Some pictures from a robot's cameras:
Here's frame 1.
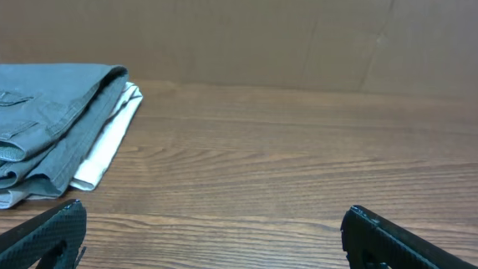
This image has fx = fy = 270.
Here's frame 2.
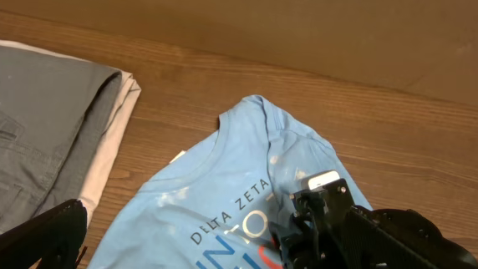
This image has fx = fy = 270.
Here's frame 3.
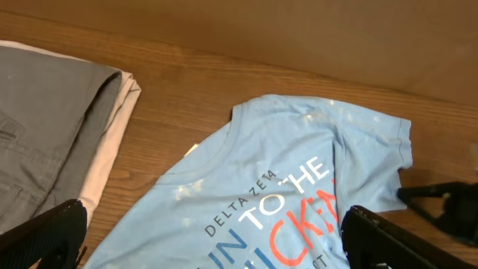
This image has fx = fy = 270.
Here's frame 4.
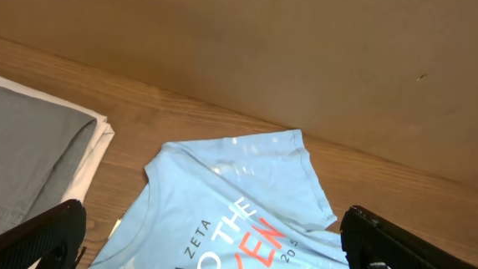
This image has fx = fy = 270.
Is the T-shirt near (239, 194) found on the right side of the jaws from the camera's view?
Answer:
Yes
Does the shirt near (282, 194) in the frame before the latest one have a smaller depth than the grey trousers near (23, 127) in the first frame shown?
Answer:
No
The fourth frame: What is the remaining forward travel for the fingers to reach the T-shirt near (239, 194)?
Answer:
0.286 metres
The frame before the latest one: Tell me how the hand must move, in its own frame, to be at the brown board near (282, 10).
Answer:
0.098 metres right, 0.041 metres up, 0.362 metres forward
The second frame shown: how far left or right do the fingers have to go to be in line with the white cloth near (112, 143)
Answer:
0.157 metres left
